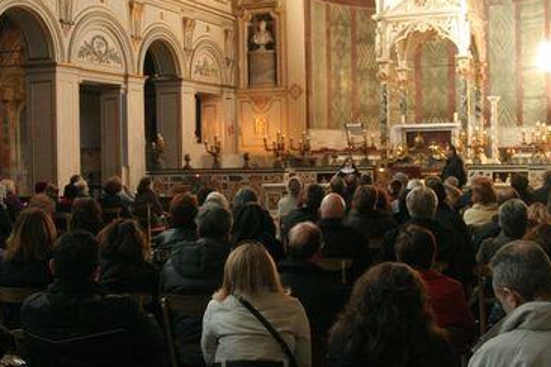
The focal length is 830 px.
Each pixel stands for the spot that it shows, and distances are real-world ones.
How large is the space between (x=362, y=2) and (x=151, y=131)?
24.7 feet

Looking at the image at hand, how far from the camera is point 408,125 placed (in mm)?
22873

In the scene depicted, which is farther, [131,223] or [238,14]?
[238,14]

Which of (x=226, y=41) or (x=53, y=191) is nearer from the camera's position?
(x=53, y=191)

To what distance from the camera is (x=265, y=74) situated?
24066mm

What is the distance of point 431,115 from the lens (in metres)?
25.1

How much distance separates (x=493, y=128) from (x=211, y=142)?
770cm

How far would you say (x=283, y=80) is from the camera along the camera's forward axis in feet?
78.1

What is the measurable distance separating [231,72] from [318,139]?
10.3ft

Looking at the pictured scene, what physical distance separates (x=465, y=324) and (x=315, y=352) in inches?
32.5

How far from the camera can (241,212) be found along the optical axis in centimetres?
599

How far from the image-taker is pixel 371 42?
986 inches

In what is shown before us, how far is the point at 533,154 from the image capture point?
20.6m

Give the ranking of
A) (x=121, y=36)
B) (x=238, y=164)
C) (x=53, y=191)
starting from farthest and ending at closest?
(x=238, y=164) → (x=121, y=36) → (x=53, y=191)

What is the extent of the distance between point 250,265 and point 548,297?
141cm

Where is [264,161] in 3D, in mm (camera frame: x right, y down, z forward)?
(-313, -616, 23491)

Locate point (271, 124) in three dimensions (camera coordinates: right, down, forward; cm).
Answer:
(-10, -171, 2392)

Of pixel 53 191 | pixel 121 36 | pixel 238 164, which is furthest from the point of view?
pixel 238 164

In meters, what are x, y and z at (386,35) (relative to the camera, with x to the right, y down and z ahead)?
(2.83, -3.79, 21.17)

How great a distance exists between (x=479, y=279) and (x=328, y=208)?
1.28 meters

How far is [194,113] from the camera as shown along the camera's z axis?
22.7 m

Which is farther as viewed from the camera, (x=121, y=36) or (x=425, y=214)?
(x=121, y=36)

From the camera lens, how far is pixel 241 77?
2416 cm
